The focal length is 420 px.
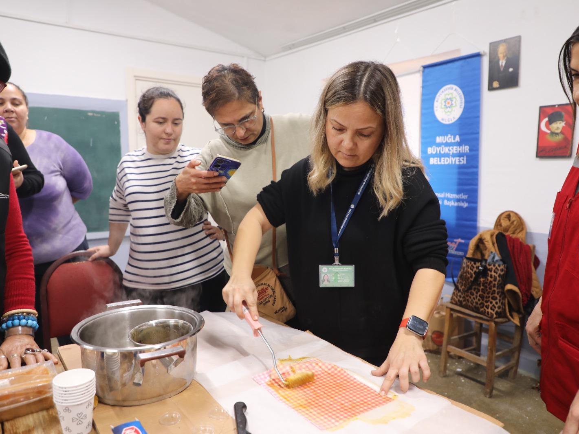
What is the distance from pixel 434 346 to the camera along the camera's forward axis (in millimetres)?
3663

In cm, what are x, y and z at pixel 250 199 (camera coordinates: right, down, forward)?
(-16, -7, 178)

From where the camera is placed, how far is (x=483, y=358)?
330 cm

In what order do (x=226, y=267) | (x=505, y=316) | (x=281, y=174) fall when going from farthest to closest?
(x=505, y=316) → (x=226, y=267) → (x=281, y=174)

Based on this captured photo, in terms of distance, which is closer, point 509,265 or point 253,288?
point 253,288

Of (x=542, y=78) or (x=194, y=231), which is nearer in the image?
(x=194, y=231)

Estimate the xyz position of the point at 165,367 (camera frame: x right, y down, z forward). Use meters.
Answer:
(-0.29, 0.35, 1.00)

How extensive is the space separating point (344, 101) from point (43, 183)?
74.4 inches

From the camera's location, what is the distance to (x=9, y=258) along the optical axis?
1.39m

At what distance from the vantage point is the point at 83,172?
2833mm

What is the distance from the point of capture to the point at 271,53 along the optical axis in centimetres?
548

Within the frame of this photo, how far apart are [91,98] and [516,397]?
4639 millimetres

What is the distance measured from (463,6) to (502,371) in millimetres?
2904

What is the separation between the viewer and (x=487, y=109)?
11.0ft

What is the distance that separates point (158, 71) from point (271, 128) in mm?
3486

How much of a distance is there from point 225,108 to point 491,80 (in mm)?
2510

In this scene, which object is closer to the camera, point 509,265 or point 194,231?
point 194,231

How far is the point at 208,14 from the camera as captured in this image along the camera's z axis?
468 cm

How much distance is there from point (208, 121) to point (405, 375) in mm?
4679

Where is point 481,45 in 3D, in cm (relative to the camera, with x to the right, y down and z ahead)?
(152, -136, 332)

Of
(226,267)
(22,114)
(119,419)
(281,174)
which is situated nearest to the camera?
(119,419)

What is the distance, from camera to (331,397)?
105 centimetres

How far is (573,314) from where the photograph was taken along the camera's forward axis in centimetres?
115
